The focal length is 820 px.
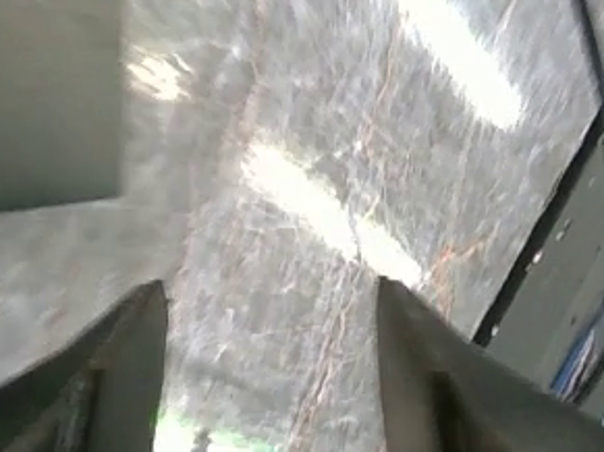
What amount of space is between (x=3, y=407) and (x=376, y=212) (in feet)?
0.548

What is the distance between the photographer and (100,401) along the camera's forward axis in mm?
97

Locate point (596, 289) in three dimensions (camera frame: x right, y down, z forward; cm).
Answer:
(12.3, 2.6, 34.5)

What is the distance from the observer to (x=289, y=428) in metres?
0.247

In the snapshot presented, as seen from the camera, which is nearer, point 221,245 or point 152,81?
point 152,81

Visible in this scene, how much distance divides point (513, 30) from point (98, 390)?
0.208m

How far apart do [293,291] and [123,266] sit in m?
0.057

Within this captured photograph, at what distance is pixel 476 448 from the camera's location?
82mm

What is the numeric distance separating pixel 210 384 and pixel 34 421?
0.453 feet

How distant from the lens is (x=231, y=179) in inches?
8.09

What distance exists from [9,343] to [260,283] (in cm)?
7.0

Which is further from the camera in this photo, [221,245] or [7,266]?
[221,245]

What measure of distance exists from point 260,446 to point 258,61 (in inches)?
4.46

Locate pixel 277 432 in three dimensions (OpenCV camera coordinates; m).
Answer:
(-0.008, 0.061, 0.244)

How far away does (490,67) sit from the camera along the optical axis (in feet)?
0.857

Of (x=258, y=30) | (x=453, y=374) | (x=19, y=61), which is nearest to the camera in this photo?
(x=453, y=374)

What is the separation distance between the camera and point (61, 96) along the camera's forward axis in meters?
0.142

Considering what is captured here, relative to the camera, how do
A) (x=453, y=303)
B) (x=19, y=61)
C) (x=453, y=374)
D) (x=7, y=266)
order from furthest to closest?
(x=453, y=303)
(x=7, y=266)
(x=19, y=61)
(x=453, y=374)

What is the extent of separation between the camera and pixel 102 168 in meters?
0.152

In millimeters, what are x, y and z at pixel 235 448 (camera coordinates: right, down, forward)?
(-19, 64, 234)

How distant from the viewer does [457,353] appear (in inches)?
4.48

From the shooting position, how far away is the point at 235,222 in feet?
0.690

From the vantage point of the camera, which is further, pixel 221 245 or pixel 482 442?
pixel 221 245
